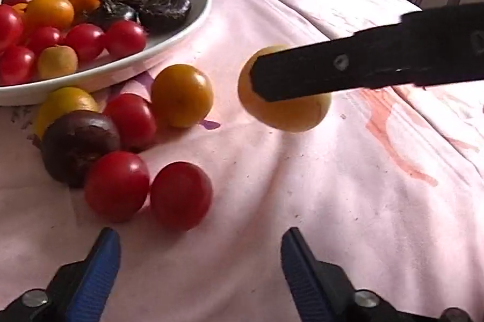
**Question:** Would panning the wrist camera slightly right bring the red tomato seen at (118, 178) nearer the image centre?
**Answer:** no

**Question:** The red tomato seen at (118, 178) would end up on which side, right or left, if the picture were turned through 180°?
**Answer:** right

